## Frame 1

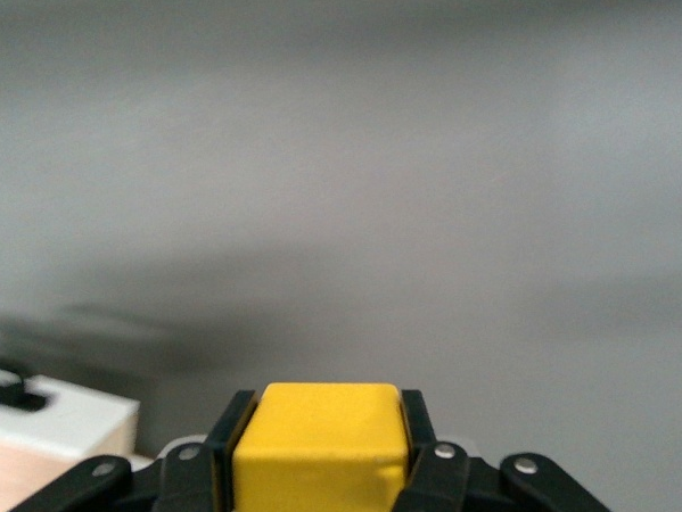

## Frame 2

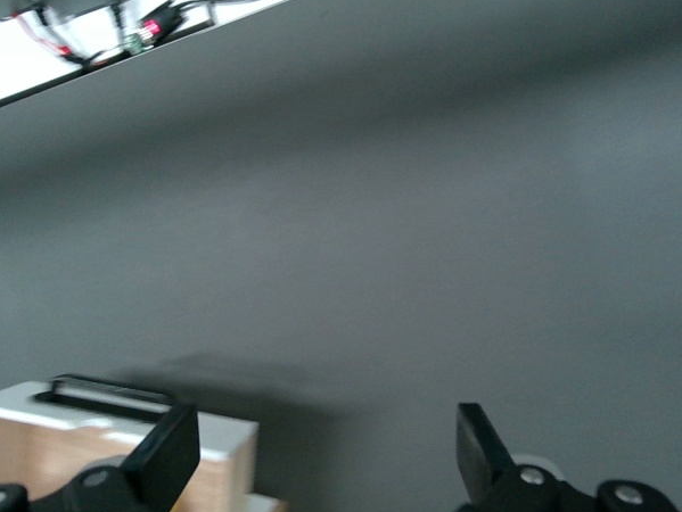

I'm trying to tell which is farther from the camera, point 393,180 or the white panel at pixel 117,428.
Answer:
Point 393,180.
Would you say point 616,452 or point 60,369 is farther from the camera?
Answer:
Point 60,369.
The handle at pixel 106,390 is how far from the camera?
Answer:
53.3 centimeters.
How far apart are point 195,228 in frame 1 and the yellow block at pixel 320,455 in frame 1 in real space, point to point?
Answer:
41.6 centimeters.
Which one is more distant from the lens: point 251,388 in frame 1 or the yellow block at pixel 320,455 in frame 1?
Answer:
Point 251,388 in frame 1.
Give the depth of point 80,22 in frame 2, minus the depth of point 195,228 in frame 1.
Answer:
12.6 centimeters.
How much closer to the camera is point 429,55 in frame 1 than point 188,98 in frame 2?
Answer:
18.7 centimeters.
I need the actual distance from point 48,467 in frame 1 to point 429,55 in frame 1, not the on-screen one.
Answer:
49.6 centimeters.
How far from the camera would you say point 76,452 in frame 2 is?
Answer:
54.8 centimeters.
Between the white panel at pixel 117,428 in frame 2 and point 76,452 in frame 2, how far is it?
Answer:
12.7 centimeters.
